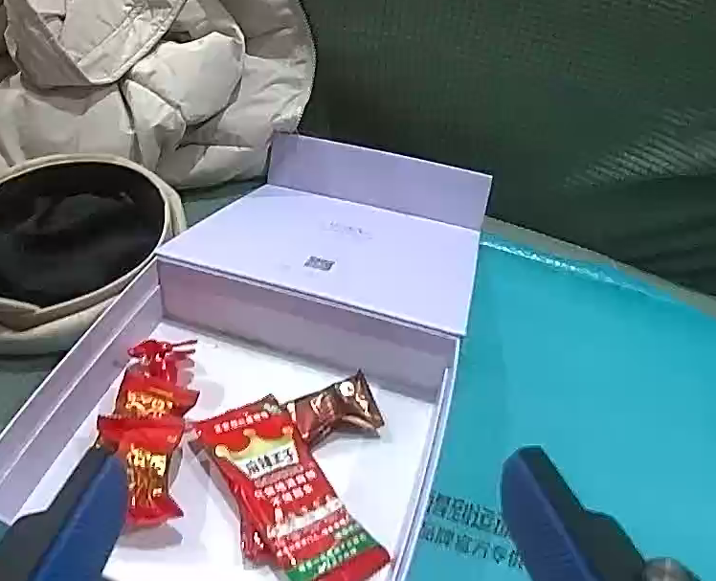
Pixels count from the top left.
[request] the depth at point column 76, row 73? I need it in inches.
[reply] about 18.2 in
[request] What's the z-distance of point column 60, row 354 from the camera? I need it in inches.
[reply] about 15.6 in
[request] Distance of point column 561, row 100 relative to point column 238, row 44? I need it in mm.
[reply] about 317 mm
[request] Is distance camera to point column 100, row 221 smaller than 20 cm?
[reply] no
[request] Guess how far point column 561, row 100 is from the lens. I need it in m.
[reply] about 0.527 m
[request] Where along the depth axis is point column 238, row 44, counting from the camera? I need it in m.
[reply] about 0.531 m
